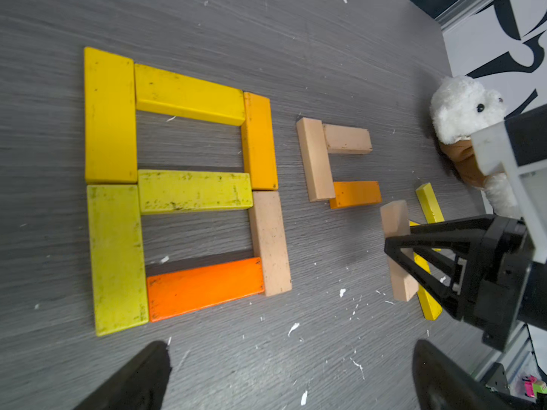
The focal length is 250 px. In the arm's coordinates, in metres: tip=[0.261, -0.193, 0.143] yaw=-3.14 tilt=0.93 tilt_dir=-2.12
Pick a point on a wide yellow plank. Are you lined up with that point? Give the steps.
Wide yellow plank: pixel (112, 200)
Where the gripper would land if lowered straight down: (189, 324)
Gap right in the picture ≈ -0.063 m
Gap up in the picture ≈ 0.077 m
Picture right, in the arm's axes = (cos(yaw), sin(yaw)) = (cos(-3.14), sin(-3.14)) = (-1.000, -0.002)
Picture up, in the arm's axes = (-sin(yaw), cos(yaw)) = (0.002, -1.000)
Move = gap right * picture right + gap up * picture up = -0.063 * (-1.000, -0.002) + 0.077 * (0.002, -1.000) = (0.063, -0.077) m
Goal = tip + move = (0.261, -0.193) + (0.063, -0.077) = (0.324, -0.270) m
Distance to move = sqrt(0.063^2 + (-0.077)^2) = 0.099 m
Lined up (within 0.02 m)? 0.099 >= 0.02, so no
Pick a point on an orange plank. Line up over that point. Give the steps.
Orange plank: pixel (183, 292)
Where the gripper would land if lowered straight down: (189, 324)
Gap right in the picture ≈ -0.011 m
Gap up in the picture ≈ 0.022 m
Picture right, in the arm's axes = (cos(yaw), sin(yaw)) = (cos(-3.14), sin(-3.14)) = (-1.000, -0.002)
Picture up, in the arm's axes = (-sin(yaw), cos(yaw)) = (0.002, -1.000)
Move = gap right * picture right + gap up * picture up = -0.011 * (-1.000, -0.002) + 0.022 * (0.002, -1.000) = (0.011, -0.022) m
Goal = tip + move = (0.261, -0.193) + (0.011, -0.022) = (0.272, -0.215) m
Distance to move = sqrt(0.011^2 + (-0.022)^2) = 0.025 m
Lined up already (within 0.02 m)? 0.025 >= 0.02, so no
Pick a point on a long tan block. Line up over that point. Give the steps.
Long tan block: pixel (311, 136)
Where the gripper would land if lowered straight down: (189, 324)
Gap right in the picture ≈ 0.112 m
Gap up in the picture ≈ 0.182 m
Picture right, in the arm's axes = (cos(yaw), sin(yaw)) = (cos(-3.14), sin(-3.14)) = (-1.000, -0.002)
Picture up, in the arm's axes = (-sin(yaw), cos(yaw)) = (0.002, -1.000)
Move = gap right * picture right + gap up * picture up = 0.112 * (-1.000, -0.002) + 0.182 * (0.002, -1.000) = (-0.112, -0.182) m
Goal = tip + move = (0.261, -0.193) + (-0.112, -0.182) = (0.149, -0.375) m
Distance to move = sqrt((-0.112)^2 + (-0.182)^2) = 0.214 m
Lined up already (within 0.02 m)? 0.214 >= 0.02, so no
